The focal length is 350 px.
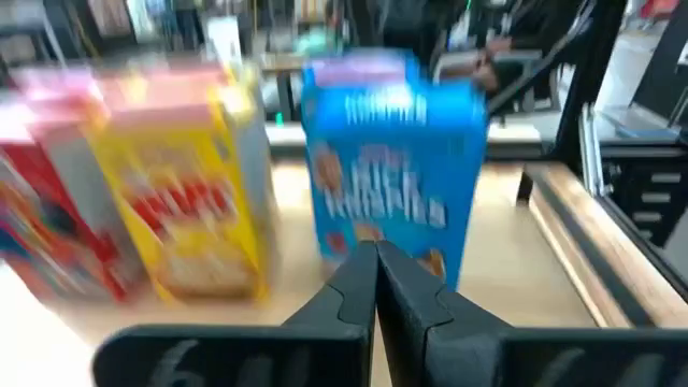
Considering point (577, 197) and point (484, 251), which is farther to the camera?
point (577, 197)

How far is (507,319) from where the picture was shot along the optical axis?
0.200m

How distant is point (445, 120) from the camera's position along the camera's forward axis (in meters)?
0.135

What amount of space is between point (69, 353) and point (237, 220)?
0.125m

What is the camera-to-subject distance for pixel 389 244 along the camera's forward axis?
102 mm

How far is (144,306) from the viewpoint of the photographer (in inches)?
8.76

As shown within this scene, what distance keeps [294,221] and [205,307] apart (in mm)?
98

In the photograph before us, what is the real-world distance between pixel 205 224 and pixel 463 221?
13.5 centimetres

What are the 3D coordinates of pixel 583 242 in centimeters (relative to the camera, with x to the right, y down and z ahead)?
(14.0, 2.7, 20.4)

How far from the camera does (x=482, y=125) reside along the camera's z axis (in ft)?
0.442

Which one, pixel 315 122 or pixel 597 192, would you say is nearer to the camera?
pixel 315 122

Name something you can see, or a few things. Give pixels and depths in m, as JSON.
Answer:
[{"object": "blue box", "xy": [392, 161], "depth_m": 0.147}]

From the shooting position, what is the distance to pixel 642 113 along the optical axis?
296.0cm

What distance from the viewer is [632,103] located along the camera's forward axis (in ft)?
10.021

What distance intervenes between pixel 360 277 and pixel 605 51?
2.189 ft

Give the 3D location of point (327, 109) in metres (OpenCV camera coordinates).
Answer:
(-0.008, -0.037, 0.150)

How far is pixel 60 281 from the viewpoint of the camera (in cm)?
21.8

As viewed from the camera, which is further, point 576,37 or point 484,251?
point 576,37
